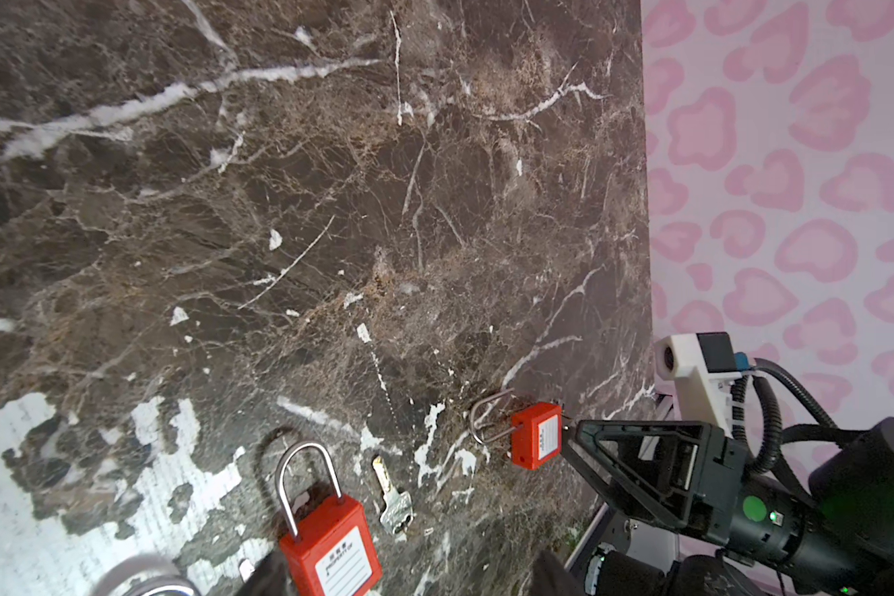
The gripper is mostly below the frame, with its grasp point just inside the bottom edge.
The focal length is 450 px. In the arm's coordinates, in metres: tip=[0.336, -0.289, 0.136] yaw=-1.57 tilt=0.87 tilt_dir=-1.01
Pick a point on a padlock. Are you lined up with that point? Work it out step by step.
Padlock: pixel (327, 545)
Going straight down, the gripper lands at: (175, 443)
Gap right in the picture ≈ 0.060 m
Gap up in the picture ≈ -0.056 m
Picture right, in the arm's axes = (cos(yaw), sin(yaw)) = (cos(-1.57), sin(-1.57)) = (0.001, -1.000)
Picture up, in the arm's axes = (-sin(yaw), cos(yaw)) = (1.000, 0.001)
Move = gap right · picture right + gap up · picture up = 0.060 · (0.001, -1.000) + (-0.056) · (1.000, 0.001) = (-0.056, -0.060) m
New position = tip + move = (0.336, -0.289) + (-0.056, -0.060) = (0.280, -0.349) m
Length of the move = √((-0.056)² + (-0.060)²) = 0.082 m
Lined up (within 0.02 m)? 0.082 ≥ 0.02, so no
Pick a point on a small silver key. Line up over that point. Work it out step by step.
Small silver key: pixel (399, 512)
Going straight down, the gripper lands at: (175, 443)
Gap right in the picture ≈ 0.126 m
Gap up in the picture ≈ -0.068 m
Picture right, in the arm's axes = (cos(yaw), sin(yaw)) = (cos(-1.57), sin(-1.57)) = (0.001, -1.000)
Picture up, in the arm's axes = (-sin(yaw), cos(yaw)) = (1.000, 0.001)
Move = gap right · picture right + gap up · picture up = 0.126 · (0.001, -1.000) + (-0.068) · (1.000, 0.001) = (-0.068, -0.126) m
New position = tip + move = (0.336, -0.289) + (-0.068, -0.126) = (0.268, -0.415) m
Length of the move = √((-0.068)² + (-0.126)²) = 0.143 m
Lined up before moving (within 0.02 m)? 0.143 ≥ 0.02, so no
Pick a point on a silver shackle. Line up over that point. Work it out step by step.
Silver shackle: pixel (309, 444)
Going straight down, the gripper lands at: (175, 443)
Gap right in the picture ≈ 0.056 m
Gap up in the picture ≈ -0.011 m
Picture right, in the arm's axes = (cos(yaw), sin(yaw)) = (cos(-1.57), sin(-1.57)) = (0.001, -1.000)
Picture up, in the arm's axes = (-sin(yaw), cos(yaw)) = (1.000, 0.001)
Move = gap right · picture right + gap up · picture up = 0.056 · (0.001, -1.000) + (-0.011) · (1.000, 0.001) = (-0.011, -0.056) m
New position = tip + move = (0.336, -0.289) + (-0.011, -0.056) = (0.325, -0.345) m
Length of the move = √((-0.011)² + (-0.056)²) = 0.057 m
Lined up before moving (within 0.02 m)? 0.057 ≥ 0.02, so no
